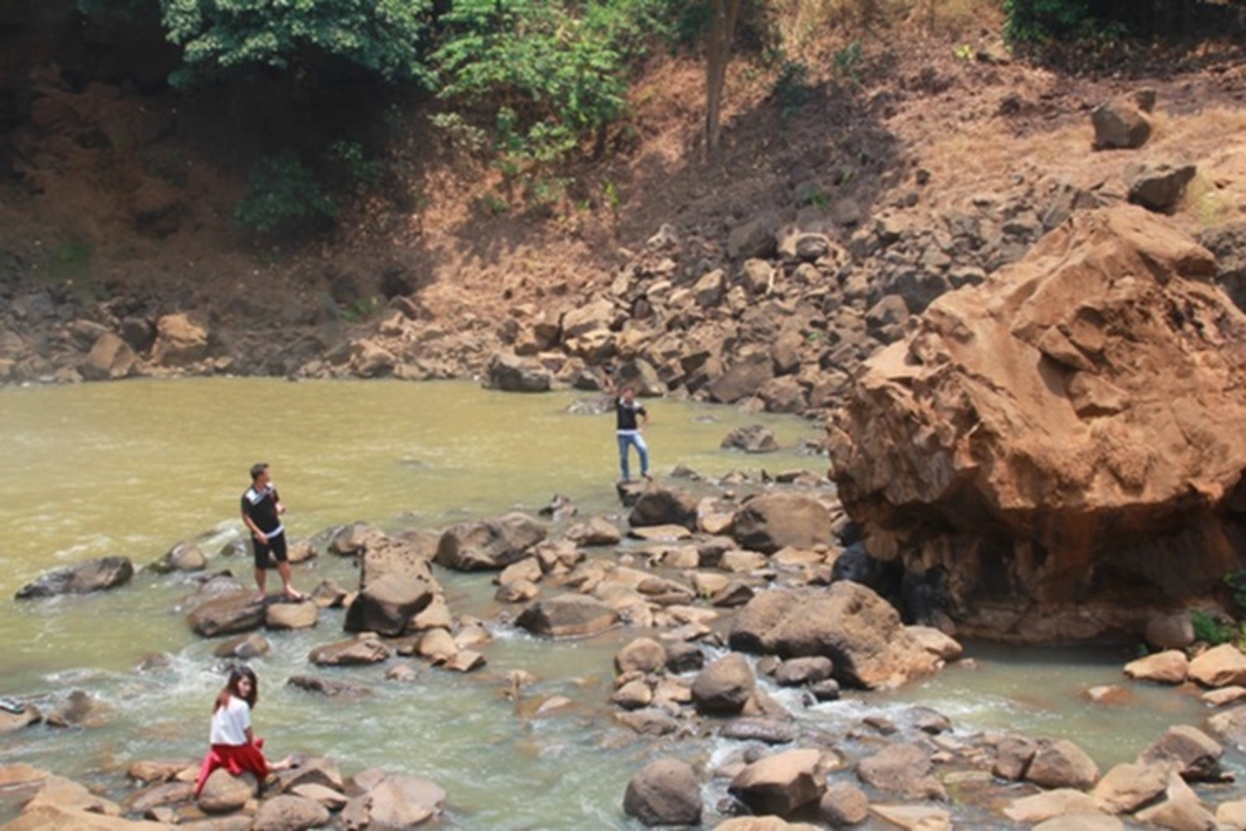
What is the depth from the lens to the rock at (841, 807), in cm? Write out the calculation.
Edges: (818, 804), (869, 804)
Physical span parallel to the image plane: about 31.8 cm
Apparent span = 869 - 818 = 51 px
Focal length: about 1290 px
Depth = focal length * physical span / apparent span = 1290 * 31.8 / 51 = 804.4 cm
